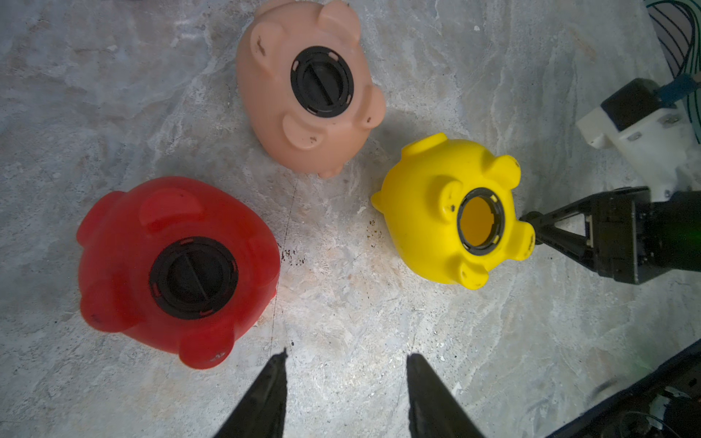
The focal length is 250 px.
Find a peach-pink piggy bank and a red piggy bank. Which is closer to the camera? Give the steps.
Peach-pink piggy bank: pixel (310, 95), depth ≈ 16.8 cm
Red piggy bank: pixel (178, 271), depth ≈ 14.0 cm
Compare the depths: 14.0 < 16.8
Answer: red piggy bank
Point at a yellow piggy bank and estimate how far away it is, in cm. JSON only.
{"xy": [444, 199], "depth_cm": 16.4}
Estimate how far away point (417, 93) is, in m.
0.287
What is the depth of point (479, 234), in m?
0.190
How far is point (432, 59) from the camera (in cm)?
29.5
